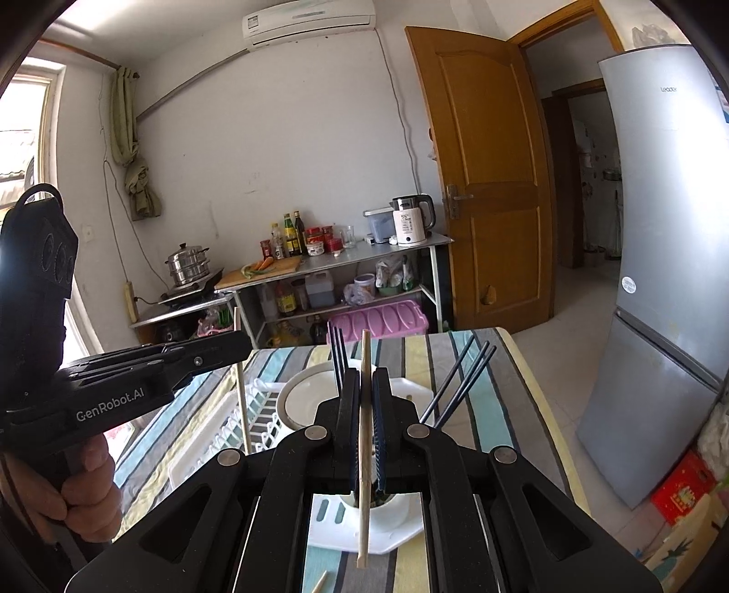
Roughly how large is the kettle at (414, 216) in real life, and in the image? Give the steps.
Actual size ≈ 23.1 cm
Endpoints: (410, 195), (419, 243)
Size in pixels = √((419 - 410)² + (243 - 195)²) = 49 px
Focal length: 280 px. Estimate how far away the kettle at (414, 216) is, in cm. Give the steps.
Distance from the camera = focal length × actual size / size in pixels = 280 × 23.1 / 49 = 132.0 cm
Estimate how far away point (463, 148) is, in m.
1.221
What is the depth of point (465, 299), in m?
1.553
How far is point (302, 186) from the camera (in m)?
1.551
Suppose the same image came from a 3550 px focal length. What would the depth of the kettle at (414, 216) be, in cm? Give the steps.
Distance from the camera = focal length × actual size / size in pixels = 3550 × 23.1 / 49 = 1673.6 cm
